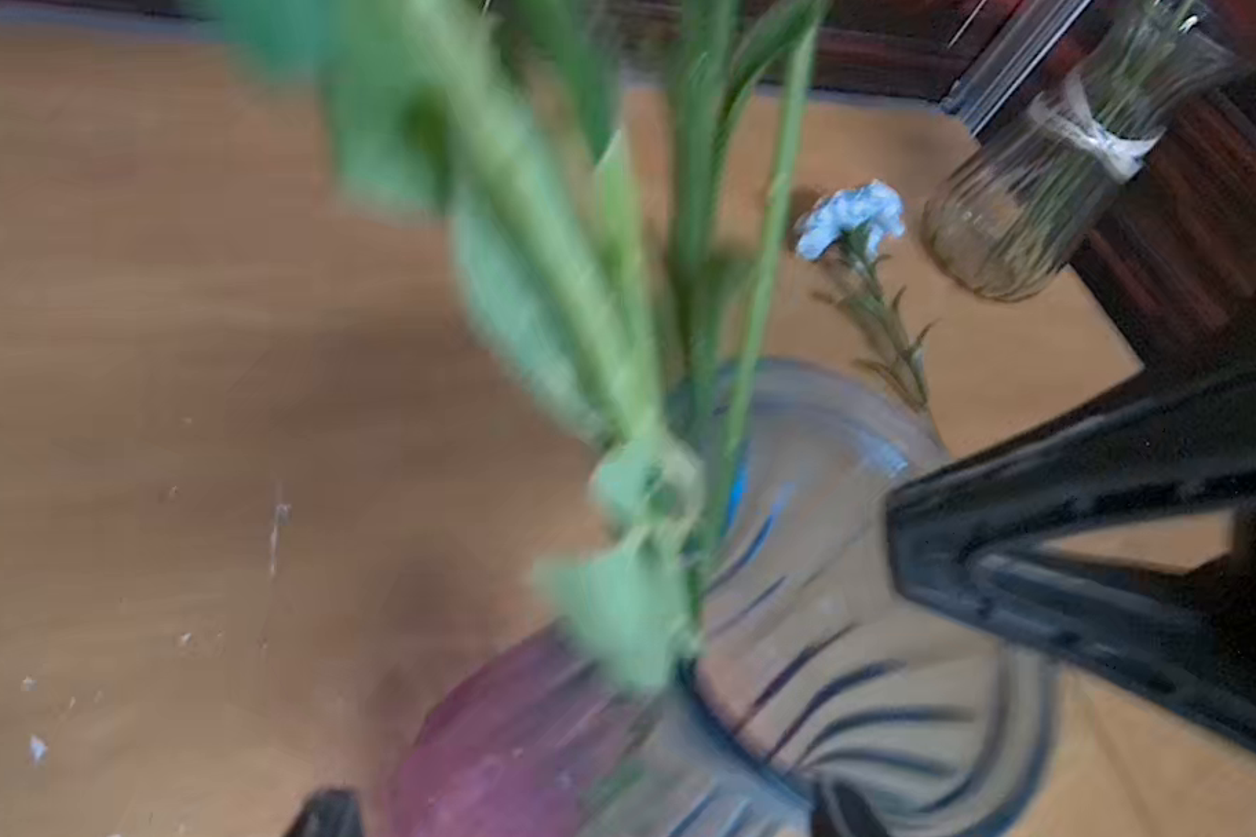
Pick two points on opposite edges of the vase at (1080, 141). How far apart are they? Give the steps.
Physical span: about 8.3 cm
Endpoints: (1033, 98), (1126, 183)
Span in the image = sqrt((1126 - 1033)^2 + (183 - 98)^2) = 126 px
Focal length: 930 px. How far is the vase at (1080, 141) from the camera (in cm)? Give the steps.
Depth = focal length * physical span / span in the image = 930 * 8.3 / 126 = 61.3 cm
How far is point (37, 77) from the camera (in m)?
0.47
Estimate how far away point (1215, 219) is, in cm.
70.7
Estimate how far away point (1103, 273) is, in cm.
77.0
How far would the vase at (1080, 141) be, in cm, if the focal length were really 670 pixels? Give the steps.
Depth = focal length * physical span / span in the image = 670 * 8.3 / 126 = 44.1 cm
